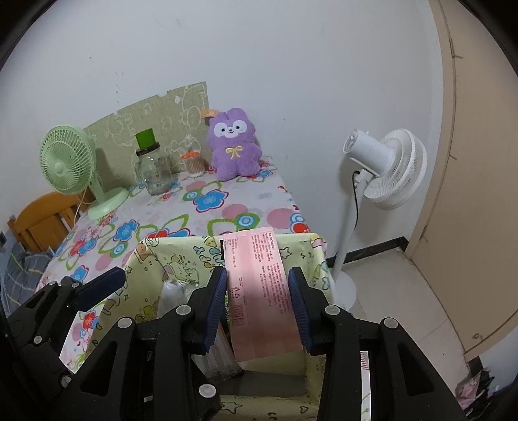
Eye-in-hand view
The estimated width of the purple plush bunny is 12.7 centimetres.
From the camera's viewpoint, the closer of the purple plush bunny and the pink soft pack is the pink soft pack.
